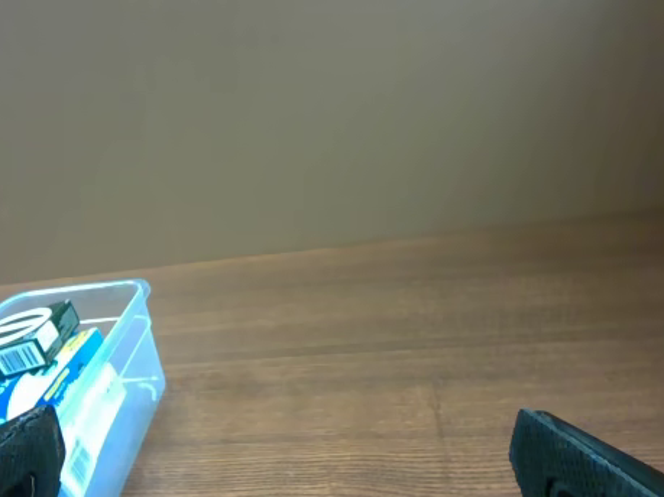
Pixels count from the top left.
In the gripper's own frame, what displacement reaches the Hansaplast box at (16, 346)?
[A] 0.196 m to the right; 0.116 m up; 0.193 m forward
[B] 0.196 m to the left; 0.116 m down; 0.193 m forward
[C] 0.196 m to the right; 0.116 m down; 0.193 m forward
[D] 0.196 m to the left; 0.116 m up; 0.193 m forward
B
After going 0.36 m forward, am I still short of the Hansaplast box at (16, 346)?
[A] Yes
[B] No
B
